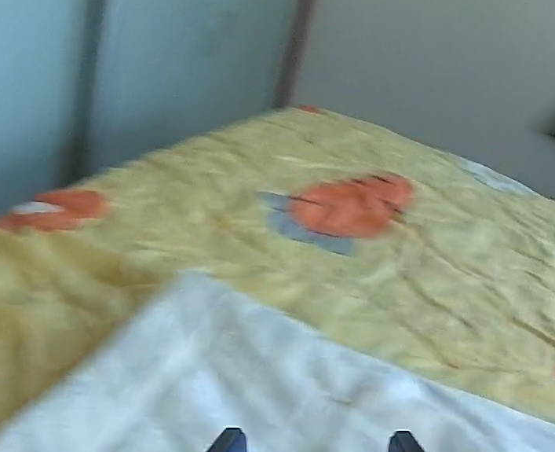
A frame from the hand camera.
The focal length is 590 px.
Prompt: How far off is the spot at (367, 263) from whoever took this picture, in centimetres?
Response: 47.0

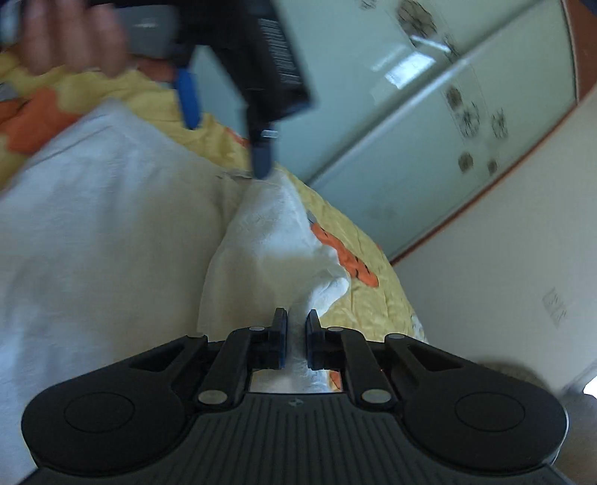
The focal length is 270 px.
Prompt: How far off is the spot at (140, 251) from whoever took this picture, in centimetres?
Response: 17.2

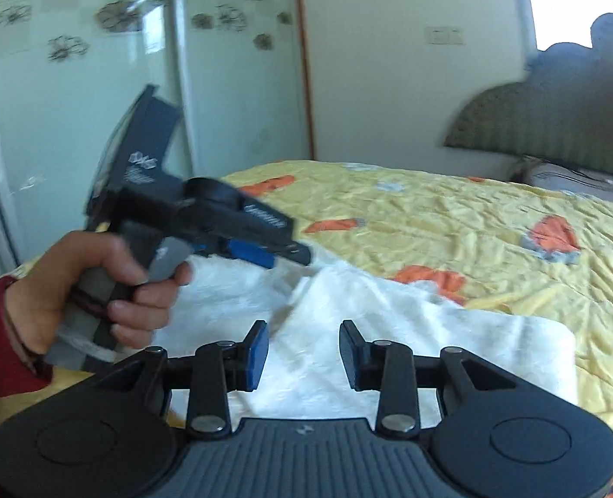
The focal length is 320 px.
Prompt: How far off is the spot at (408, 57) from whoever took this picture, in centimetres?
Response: 128.2

